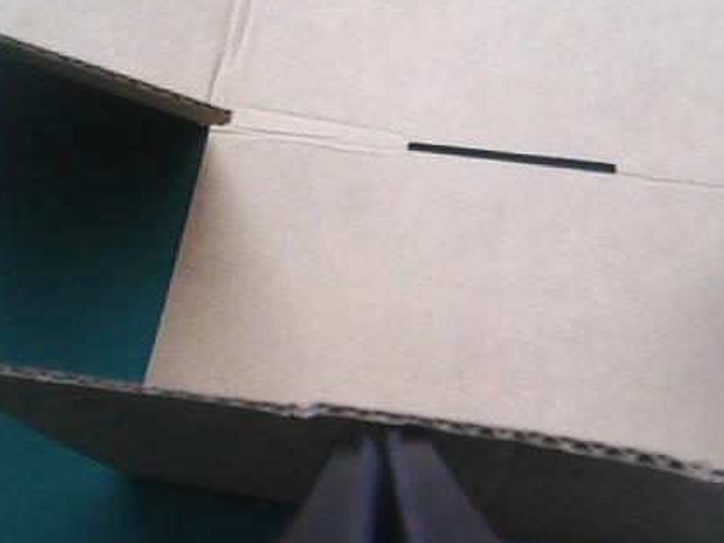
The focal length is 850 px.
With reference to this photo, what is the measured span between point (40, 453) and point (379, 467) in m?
0.150

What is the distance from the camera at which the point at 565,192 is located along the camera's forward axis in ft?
0.776

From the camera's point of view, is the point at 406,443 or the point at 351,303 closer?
the point at 406,443

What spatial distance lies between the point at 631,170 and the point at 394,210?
0.219ft

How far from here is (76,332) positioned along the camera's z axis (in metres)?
0.234

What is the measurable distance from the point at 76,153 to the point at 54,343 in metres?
0.057

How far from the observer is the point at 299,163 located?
0.803 feet

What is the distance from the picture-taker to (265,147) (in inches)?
9.73

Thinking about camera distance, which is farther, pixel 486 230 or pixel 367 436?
pixel 486 230

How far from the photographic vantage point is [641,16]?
0.254 metres

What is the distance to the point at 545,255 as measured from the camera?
0.757 feet

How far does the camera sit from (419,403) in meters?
0.220

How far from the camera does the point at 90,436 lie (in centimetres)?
17.0

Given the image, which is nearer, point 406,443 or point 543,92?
point 406,443

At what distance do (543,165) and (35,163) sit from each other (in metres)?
0.147

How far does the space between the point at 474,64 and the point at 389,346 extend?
0.089m

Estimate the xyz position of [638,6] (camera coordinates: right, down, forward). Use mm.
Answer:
(82, -79, 255)

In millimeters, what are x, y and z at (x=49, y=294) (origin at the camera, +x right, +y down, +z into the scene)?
(-87, 6, 239)

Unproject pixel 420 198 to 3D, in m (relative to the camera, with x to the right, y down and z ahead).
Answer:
(0.016, -0.021, 0.239)

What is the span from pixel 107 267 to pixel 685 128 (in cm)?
16.6

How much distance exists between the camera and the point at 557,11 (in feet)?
0.842
